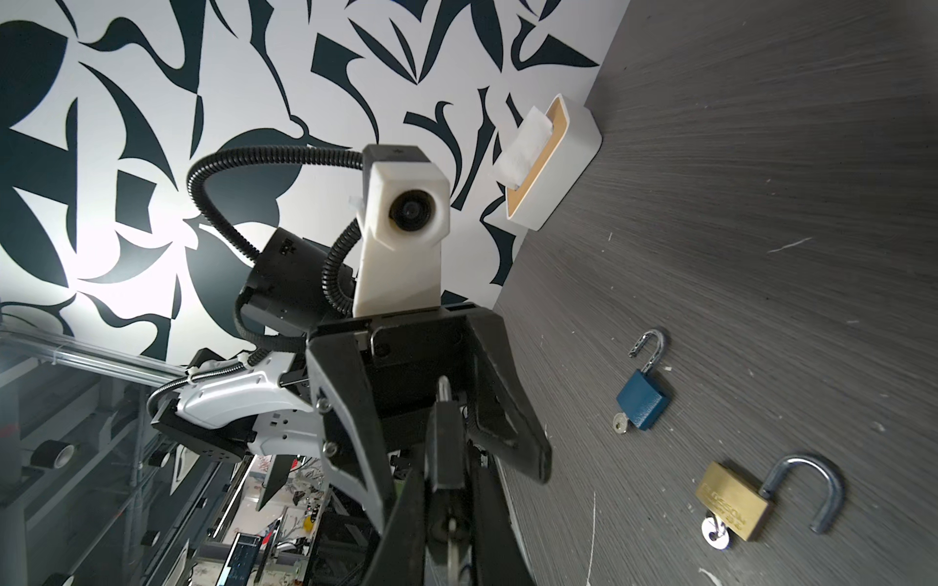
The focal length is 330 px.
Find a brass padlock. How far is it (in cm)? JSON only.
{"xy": [728, 495], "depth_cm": 20.9}
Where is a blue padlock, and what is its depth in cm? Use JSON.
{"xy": [643, 401], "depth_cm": 28.2}
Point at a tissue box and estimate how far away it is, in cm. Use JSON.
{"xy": [571, 149], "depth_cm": 48.6}
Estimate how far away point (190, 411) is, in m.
0.368
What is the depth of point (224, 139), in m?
0.590
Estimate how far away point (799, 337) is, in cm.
20.7
